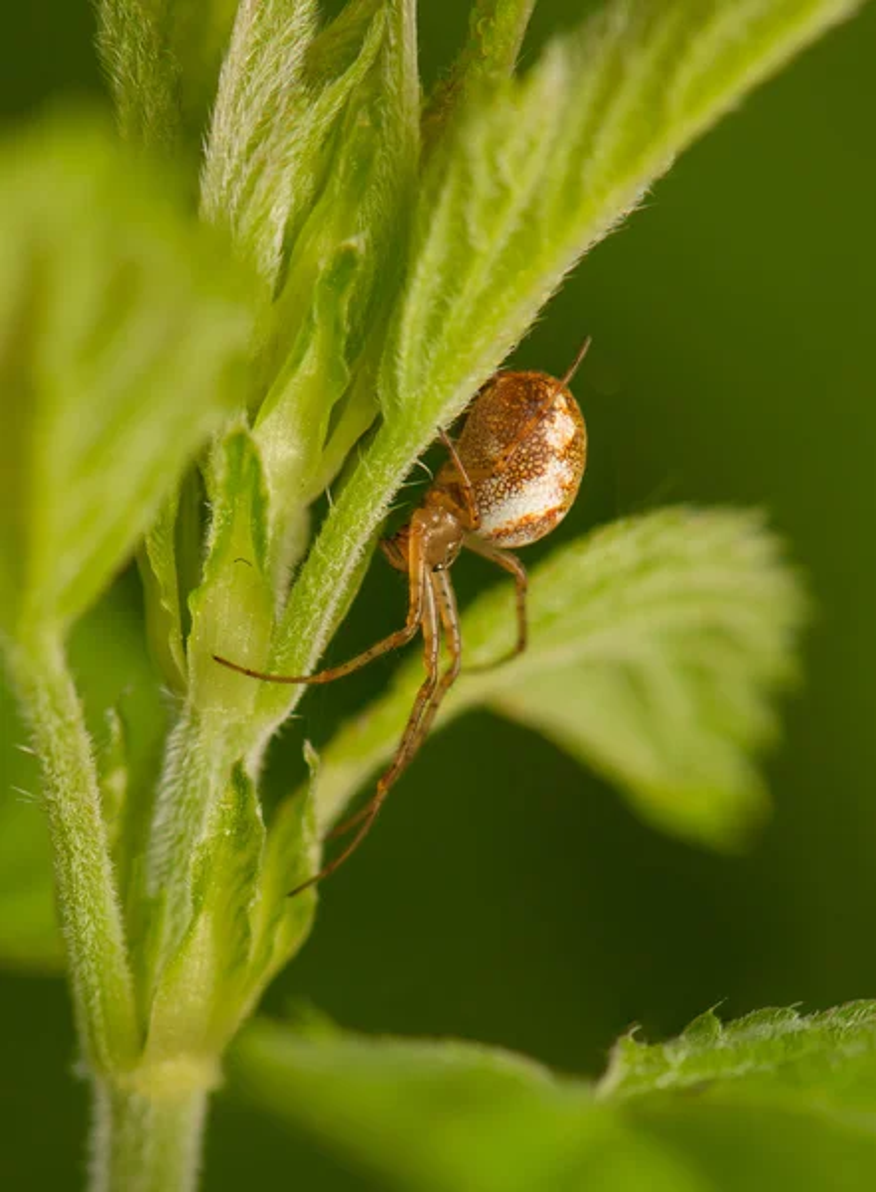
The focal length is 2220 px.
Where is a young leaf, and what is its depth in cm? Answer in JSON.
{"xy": [628, 668], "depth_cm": 5.3}
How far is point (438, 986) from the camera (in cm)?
6.7
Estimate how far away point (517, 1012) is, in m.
0.07
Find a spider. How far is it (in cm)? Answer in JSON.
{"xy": [475, 517], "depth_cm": 4.8}
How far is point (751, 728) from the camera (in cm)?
5.6
